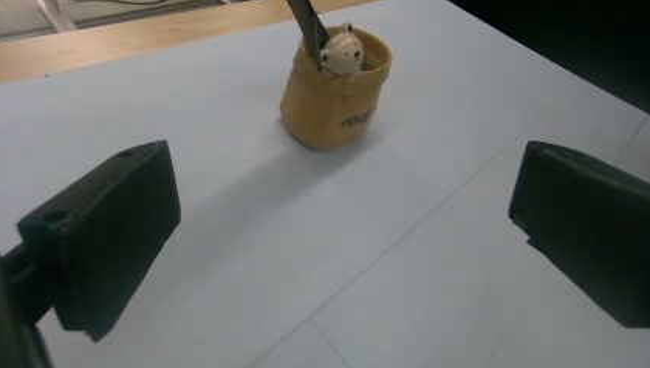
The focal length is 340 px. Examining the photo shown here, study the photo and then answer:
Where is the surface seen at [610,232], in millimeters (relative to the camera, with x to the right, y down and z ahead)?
(54, 9, 63)

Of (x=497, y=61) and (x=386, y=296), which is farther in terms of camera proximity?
(x=497, y=61)

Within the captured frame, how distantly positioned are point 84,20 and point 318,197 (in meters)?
1.628

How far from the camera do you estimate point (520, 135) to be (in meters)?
0.377

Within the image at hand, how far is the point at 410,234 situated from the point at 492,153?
154 millimetres

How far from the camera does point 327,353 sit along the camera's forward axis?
0.638ft

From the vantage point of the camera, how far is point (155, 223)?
7.5 cm

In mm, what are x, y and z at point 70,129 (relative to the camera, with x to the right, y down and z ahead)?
(-196, -42, 256)

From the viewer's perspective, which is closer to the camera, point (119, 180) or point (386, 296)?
point (119, 180)

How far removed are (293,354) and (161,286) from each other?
8.7 centimetres

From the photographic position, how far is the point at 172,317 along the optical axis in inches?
7.43

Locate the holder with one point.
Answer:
[333, 99]

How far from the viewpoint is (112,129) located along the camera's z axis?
26.5cm

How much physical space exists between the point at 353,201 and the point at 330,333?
103mm

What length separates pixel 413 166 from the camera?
310mm

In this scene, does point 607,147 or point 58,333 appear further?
point 607,147

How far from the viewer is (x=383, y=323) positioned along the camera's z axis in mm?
212

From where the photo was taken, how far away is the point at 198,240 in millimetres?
222
